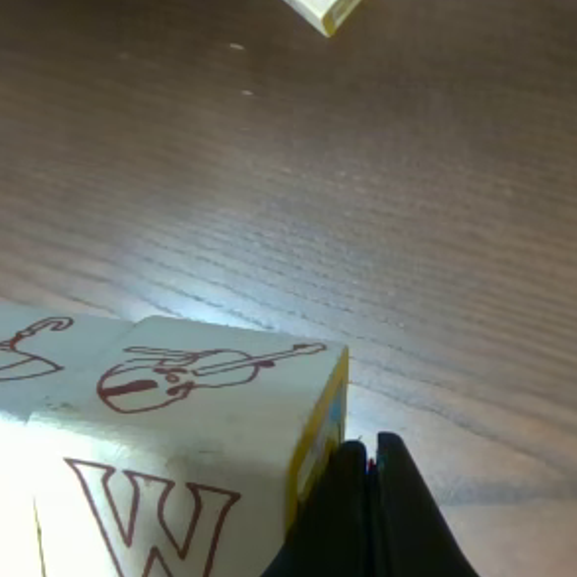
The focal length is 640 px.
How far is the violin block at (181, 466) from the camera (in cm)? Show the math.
Physical size: about 3.5 cm
Edge pixels: (38, 466), (323, 466)
Size in pixels = 323 - 38 = 285 px
Distance from the camera = focal length * physical size / size in pixels = 640 * 3.5 / 285 = 7.9 cm
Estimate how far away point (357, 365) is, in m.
0.254
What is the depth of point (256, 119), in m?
0.246
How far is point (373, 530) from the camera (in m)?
0.069
